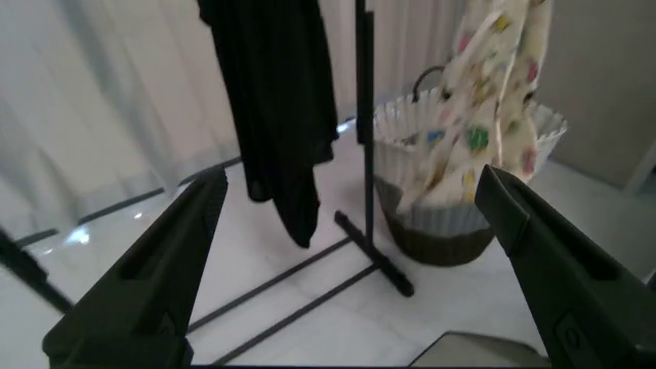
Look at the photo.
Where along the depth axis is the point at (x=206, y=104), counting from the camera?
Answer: Around 139.7 cm
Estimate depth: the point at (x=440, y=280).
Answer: Around 100.9 cm
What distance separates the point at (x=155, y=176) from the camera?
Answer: Around 140.2 cm
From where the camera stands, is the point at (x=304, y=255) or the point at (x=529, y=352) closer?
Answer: The point at (x=529, y=352)
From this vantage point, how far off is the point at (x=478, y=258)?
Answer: Around 105.4 cm
